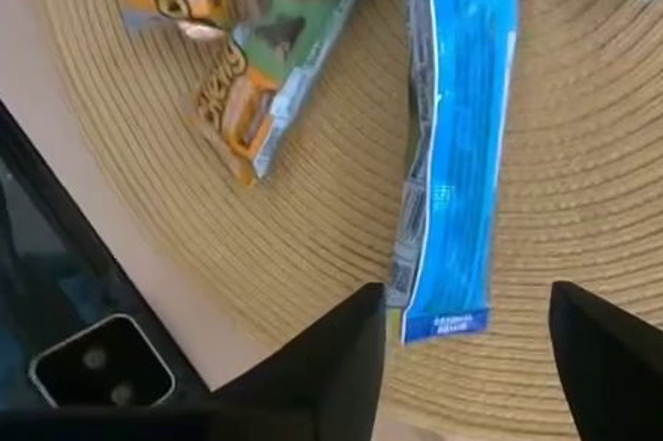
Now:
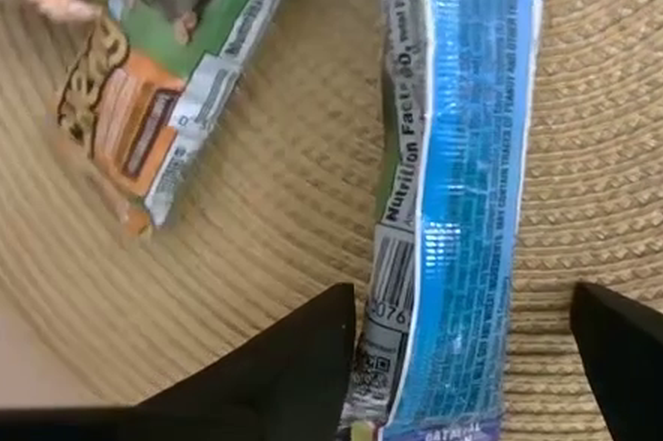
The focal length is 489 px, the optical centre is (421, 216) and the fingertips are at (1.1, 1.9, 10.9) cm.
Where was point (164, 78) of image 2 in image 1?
[268, 83]
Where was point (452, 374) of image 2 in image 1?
[450, 279]
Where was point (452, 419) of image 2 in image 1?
[451, 309]
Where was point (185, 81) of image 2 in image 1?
[281, 84]
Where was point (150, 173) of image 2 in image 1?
[257, 144]
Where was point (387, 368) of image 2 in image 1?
[409, 272]
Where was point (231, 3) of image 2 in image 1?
[312, 34]
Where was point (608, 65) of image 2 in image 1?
[565, 72]
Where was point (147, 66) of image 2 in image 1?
[258, 75]
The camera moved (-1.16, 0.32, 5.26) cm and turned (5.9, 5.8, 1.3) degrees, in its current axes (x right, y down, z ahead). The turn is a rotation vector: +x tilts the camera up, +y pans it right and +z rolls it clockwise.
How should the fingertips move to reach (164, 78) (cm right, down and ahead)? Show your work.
Same point in image 1: (268, 83)
Lens distortion: small
Corrected for the turn = (268, 83) rotated by (-5.9, -5.8, -1.3) degrees = (213, 136)
Parallax in y = 136 - 78 = 58 px
Pixels from centre = 136 - 216 = -80 px
Depth = (focal length * move down - pixels from centre * move ahead) / parallax = (489 * 0.32 - (-80) * 5.26) / 58 = (156.48 - (-420.8)) / 58 = 577.28 / 58 = 10.0 cm
Right of the camera = (x - centre x) * depth / focal length = (164 - 421) * 10.0 / 489 = -5.3 cm
Down from the camera = (y - centre y) * depth / focal length = (78 - 216) * 10.0 / 489 = -2.8 cm
Offset = (right, down, depth) - fingertips = (-5.3, -2.8, 10.0) - (1.1, 1.9, 10.9) = (-6.4, -4.7, -0.9) cm
Between the fingers? no
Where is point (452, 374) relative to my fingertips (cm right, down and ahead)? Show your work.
Same point in image 1: (450, 279)
Lens distortion: small
Corrected for the turn = (450, 279) rotated by (-5.9, -5.8, -1.3) degrees = (403, 331)
Parallax in x = 403 - 452 = -49 px
Pixels from centre = 403 - 421 = -18 px
Depth = (focal length * move right - pixels from centre * move ahead) / parallax = (489 * (-1.16) - (-18) * 5.26) / (-49) = (-567.24 - (-94.68)) / (-49) = -472.56 / (-49) = 9.6 cm
Right of the camera = (x - centre x) * depth / focal length = (452 - 421) * 9.6 / 489 = 0.6 cm
Down from the camera = (y - centre y) * depth / focal length = (374 - 216) * 9.6 / 489 = 3.1 cm
Offset = (right, down, depth) - fingertips = (0.6, 3.1, 9.6) - (1.1, 1.9, 10.9) = (-0.5, 1.2, -1.3) cm
Between the fingers? yes
